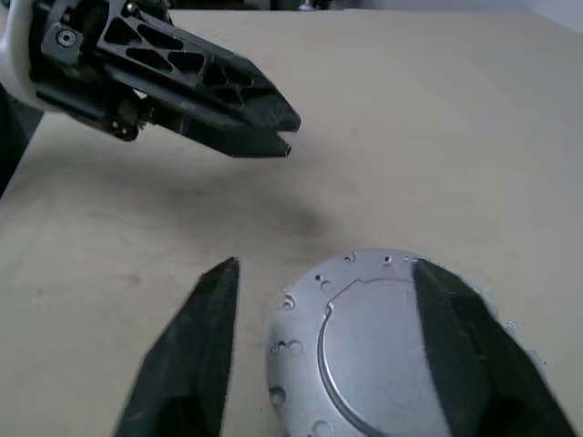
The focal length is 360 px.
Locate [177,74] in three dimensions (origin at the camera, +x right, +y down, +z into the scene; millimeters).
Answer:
(-39, -52, 128)

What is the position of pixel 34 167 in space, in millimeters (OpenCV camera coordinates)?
(-175, -35, 246)

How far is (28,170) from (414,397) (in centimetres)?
27.2

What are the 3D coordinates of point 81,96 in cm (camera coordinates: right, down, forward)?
(-8.2, -4.8, 14.2)

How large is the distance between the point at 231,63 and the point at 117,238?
0.13 metres

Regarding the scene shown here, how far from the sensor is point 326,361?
100mm

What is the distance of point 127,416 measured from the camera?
6.0 cm

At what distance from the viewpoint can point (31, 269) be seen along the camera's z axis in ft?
0.62

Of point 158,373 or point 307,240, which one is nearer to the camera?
point 158,373

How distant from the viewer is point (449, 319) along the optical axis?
0.08 m

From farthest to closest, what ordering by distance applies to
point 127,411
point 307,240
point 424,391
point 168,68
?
point 307,240
point 168,68
point 424,391
point 127,411

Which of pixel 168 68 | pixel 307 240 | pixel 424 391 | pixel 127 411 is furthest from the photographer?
pixel 307 240

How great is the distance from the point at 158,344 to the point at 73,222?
17.9 centimetres

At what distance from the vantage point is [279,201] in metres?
0.23

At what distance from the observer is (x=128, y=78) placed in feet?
0.44

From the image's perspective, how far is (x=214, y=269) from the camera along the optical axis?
94 mm

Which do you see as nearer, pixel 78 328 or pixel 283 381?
pixel 283 381

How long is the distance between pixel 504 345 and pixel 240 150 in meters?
0.14

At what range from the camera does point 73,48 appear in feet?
0.42

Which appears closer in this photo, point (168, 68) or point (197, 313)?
point (197, 313)

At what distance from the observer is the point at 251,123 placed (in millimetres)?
131

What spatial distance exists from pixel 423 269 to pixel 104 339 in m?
0.15

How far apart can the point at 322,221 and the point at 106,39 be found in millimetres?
143
